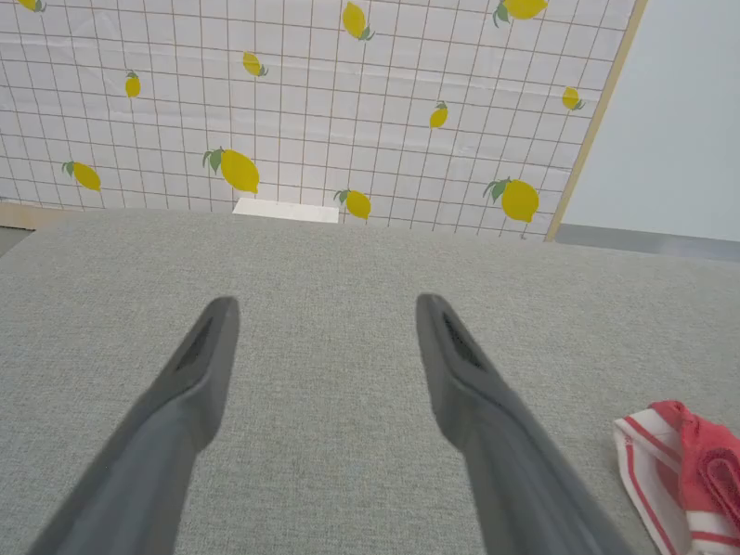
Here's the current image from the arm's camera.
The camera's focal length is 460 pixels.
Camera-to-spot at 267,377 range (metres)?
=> Approximately 0.278 m.
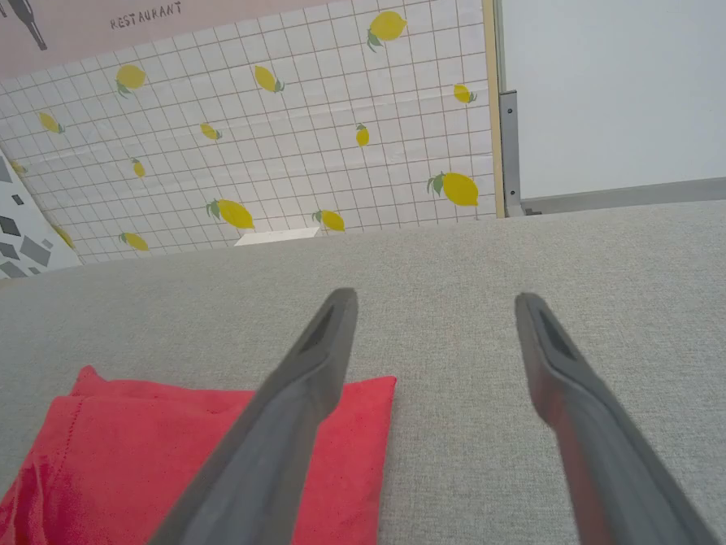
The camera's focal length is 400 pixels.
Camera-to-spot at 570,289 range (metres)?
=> Approximately 0.305 m.
